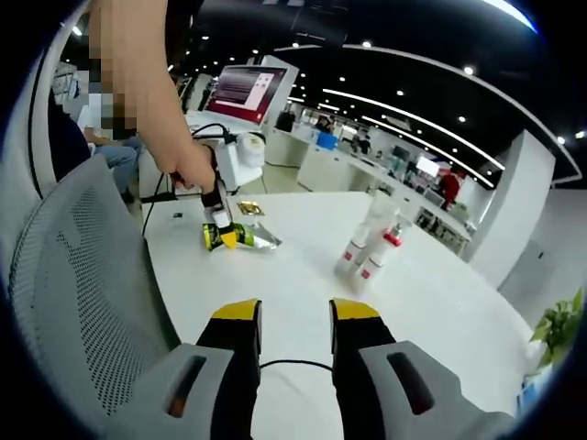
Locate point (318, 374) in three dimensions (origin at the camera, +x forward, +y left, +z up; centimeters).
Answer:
(18.6, -3.0, -20.2)

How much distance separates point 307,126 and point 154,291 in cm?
352.4

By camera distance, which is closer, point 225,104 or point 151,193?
point 225,104

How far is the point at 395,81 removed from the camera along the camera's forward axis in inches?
111.05

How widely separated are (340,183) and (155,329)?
285.2 centimetres

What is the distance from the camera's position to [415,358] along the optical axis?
1.70 inches

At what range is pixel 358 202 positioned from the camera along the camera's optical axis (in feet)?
3.025

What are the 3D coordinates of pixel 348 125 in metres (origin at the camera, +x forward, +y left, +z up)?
(4.756, -1.448, 2.499)

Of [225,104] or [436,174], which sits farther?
[436,174]

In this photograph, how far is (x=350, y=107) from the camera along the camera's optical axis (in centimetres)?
476.2

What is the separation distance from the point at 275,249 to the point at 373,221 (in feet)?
0.671

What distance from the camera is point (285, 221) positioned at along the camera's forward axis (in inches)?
20.18

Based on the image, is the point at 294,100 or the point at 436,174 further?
the point at 294,100

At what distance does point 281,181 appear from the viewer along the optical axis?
10.278 feet

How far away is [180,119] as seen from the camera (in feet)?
0.613

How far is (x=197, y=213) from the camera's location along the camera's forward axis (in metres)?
0.406

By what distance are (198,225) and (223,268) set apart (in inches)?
4.95
